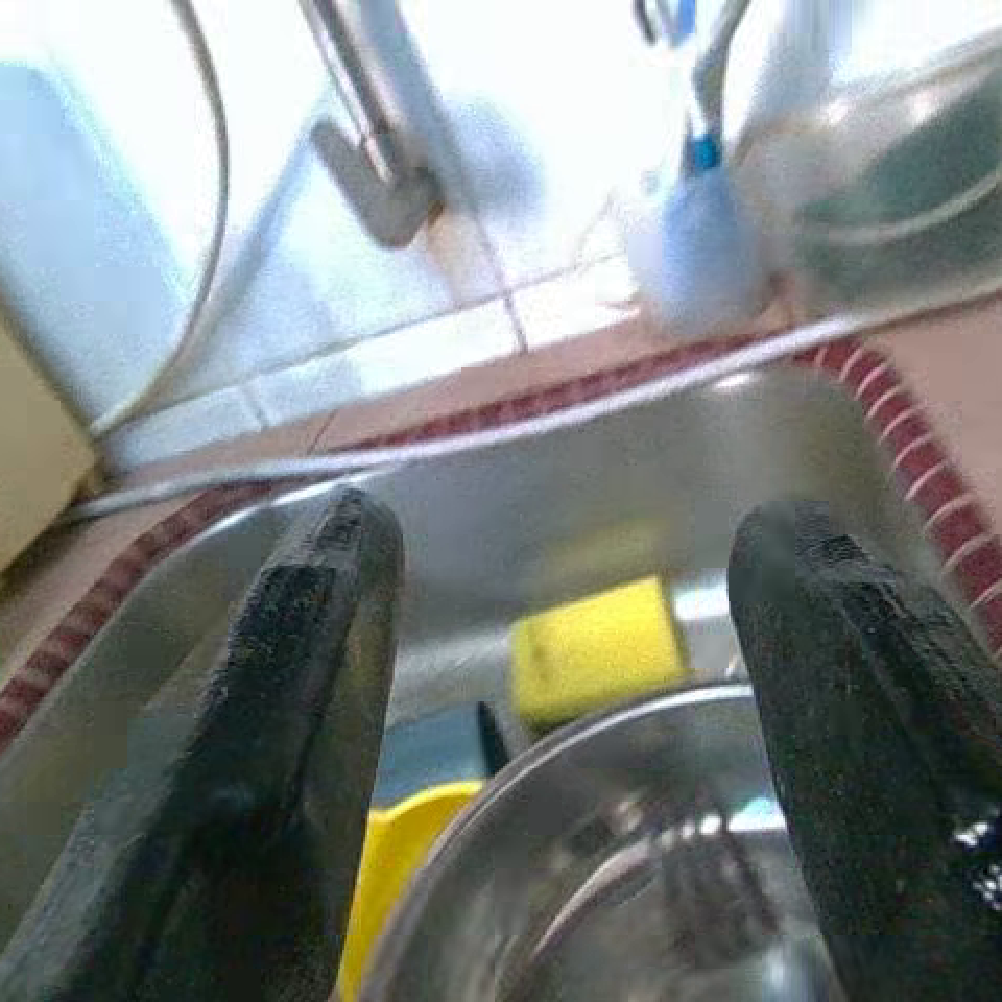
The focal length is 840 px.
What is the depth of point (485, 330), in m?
0.514
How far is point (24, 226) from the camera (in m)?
0.521
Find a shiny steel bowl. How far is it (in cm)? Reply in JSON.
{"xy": [623, 867], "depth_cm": 19.8}
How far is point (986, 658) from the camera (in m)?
0.067
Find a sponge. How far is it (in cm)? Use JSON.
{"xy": [604, 648], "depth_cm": 45.8}
